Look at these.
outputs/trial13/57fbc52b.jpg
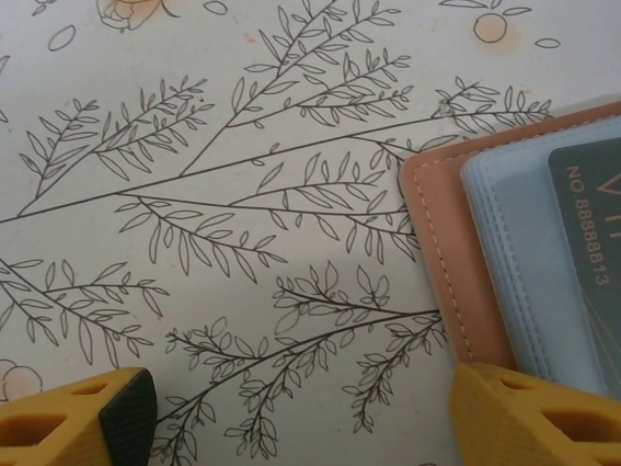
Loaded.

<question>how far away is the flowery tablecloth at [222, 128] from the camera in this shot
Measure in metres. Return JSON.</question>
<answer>{"answer_m": 0.104}</answer>
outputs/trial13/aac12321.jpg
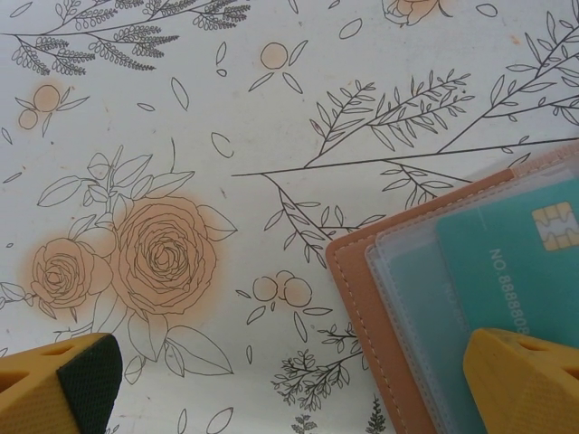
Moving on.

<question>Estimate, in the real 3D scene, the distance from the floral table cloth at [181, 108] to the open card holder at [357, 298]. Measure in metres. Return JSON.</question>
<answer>{"answer_m": 0.087}</answer>
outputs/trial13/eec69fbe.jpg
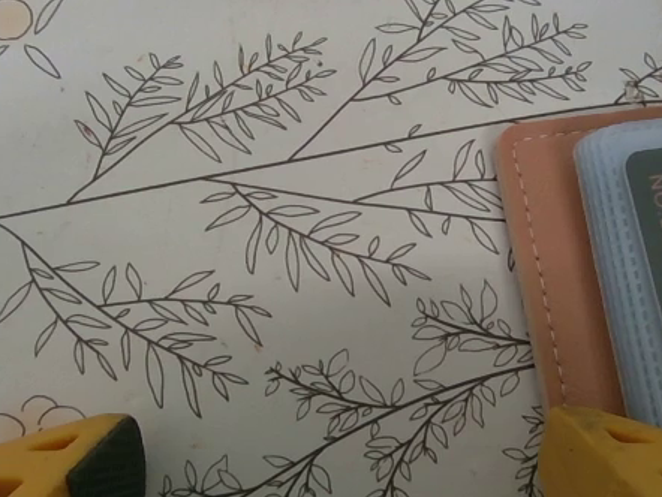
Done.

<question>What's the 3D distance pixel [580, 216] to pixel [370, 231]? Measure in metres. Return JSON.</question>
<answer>{"answer_m": 0.036}</answer>
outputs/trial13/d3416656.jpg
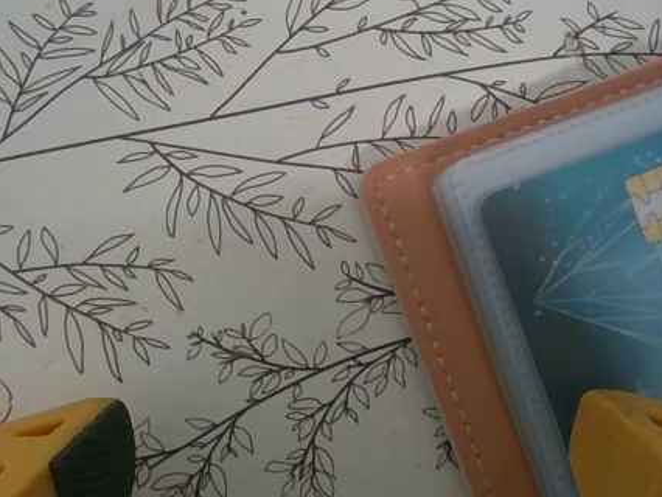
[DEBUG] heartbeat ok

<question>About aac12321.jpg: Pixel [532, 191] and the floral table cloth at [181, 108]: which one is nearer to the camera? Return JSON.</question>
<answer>{"answer": "pixel [532, 191]"}</answer>
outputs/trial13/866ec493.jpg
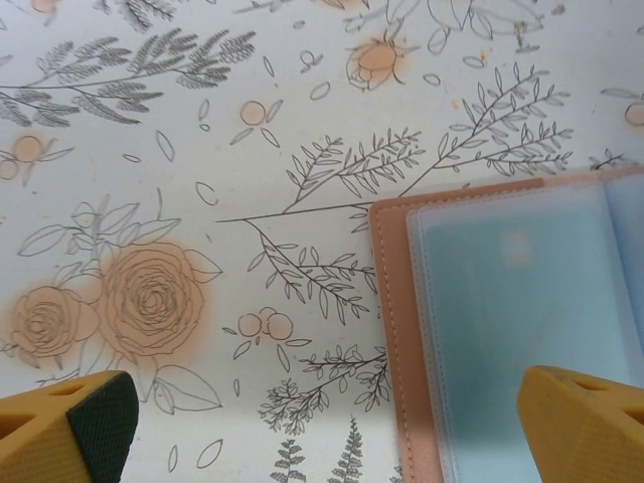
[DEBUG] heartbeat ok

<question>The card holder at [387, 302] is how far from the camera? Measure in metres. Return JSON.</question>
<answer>{"answer_m": 0.134}</answer>
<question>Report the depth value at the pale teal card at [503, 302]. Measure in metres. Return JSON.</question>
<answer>{"answer_m": 0.126}</answer>
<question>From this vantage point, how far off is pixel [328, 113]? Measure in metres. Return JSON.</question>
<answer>{"answer_m": 0.143}</answer>
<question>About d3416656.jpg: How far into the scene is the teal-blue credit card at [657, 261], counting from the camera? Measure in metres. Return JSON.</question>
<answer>{"answer_m": 0.096}</answer>
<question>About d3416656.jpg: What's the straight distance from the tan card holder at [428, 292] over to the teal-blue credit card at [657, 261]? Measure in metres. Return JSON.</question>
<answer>{"answer_m": 0.037}</answer>
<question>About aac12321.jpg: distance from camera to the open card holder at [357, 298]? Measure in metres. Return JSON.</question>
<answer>{"answer_m": 0.108}</answer>
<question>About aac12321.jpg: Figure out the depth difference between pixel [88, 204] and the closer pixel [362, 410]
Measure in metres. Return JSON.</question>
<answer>{"answer_m": 0.022}</answer>
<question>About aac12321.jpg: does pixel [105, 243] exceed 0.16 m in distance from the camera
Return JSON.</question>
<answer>{"answer": false}</answer>
